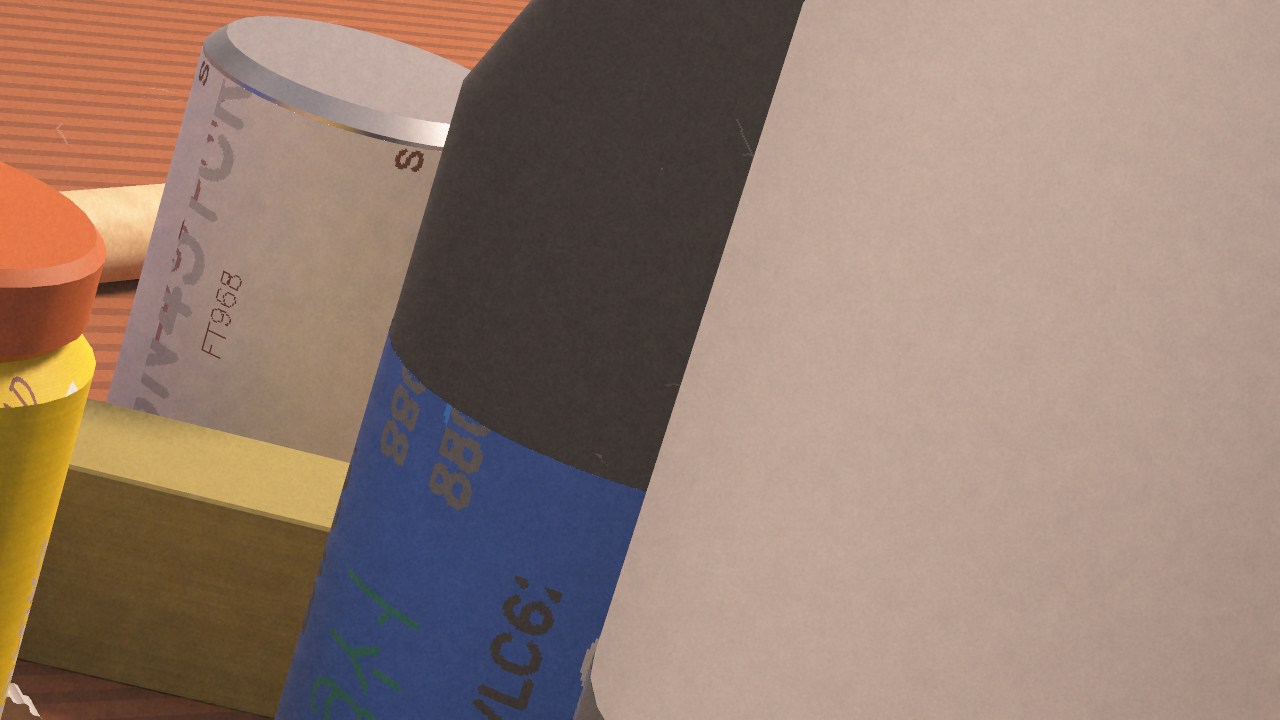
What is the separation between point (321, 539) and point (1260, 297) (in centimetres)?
40.9

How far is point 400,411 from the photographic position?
1.660 ft

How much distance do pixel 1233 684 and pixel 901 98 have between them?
0.066 meters

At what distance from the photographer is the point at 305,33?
2.720ft

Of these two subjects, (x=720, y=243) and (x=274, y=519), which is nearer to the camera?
(x=720, y=243)

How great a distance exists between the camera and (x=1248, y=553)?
0.360 meters

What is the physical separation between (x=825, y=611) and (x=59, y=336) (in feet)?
0.695

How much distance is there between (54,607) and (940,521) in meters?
0.404

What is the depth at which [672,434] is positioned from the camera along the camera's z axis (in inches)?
15.70

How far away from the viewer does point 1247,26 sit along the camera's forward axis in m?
0.354

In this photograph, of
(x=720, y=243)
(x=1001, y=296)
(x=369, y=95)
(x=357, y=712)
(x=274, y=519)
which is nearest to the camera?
(x=1001, y=296)

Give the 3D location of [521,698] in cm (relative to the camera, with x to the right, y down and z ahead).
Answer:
(-1.6, 4.5, 49.8)

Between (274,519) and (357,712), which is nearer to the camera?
(357,712)

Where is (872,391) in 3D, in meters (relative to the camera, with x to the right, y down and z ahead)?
(0.023, 0.003, 0.366)

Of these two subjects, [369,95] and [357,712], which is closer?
[357,712]

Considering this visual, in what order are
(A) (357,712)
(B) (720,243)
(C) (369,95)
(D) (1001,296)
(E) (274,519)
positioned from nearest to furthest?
(D) (1001,296) → (B) (720,243) → (A) (357,712) → (E) (274,519) → (C) (369,95)

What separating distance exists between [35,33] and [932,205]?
2.815ft

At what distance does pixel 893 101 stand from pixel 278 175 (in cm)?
43.6

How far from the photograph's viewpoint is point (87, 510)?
733 mm

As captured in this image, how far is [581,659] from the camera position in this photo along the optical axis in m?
0.495

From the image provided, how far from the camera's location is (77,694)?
0.736 meters

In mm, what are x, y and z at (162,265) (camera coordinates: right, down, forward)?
(-104, -21, 811)

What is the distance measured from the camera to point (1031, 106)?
35.6 cm
